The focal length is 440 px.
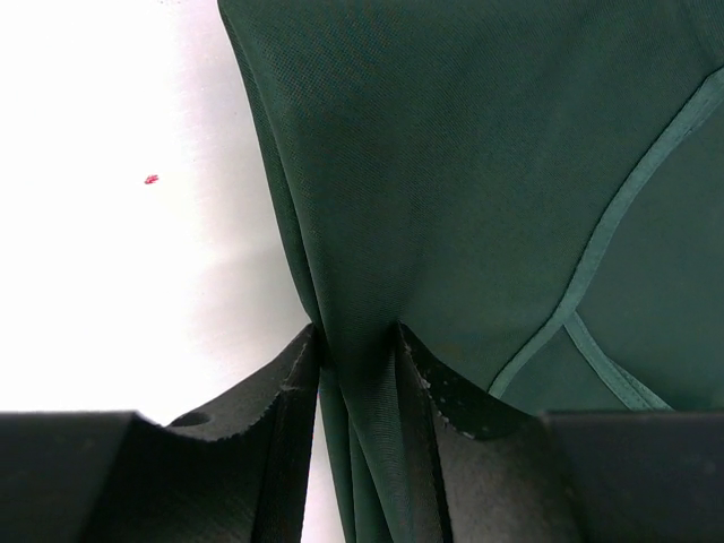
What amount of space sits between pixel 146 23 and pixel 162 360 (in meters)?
0.094

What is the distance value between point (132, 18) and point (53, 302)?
78 mm

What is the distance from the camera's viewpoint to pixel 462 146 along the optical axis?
133 mm

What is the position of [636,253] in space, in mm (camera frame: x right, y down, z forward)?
(112, -8, 178)

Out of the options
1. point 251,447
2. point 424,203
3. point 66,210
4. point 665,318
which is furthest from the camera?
point 665,318

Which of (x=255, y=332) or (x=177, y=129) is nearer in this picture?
(x=177, y=129)

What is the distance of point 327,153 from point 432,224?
4.1 centimetres

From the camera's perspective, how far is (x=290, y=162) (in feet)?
0.395

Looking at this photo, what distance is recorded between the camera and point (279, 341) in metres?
0.149

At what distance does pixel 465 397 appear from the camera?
8.3cm

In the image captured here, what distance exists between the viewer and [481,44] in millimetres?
122

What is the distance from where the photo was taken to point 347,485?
172mm

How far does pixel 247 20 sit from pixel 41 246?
7.9 centimetres

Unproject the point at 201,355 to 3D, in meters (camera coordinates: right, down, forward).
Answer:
(-0.051, 0.027, 0.142)

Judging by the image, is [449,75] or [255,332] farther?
[255,332]

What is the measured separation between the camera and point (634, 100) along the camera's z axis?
0.150 metres

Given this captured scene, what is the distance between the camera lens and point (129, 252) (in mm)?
124
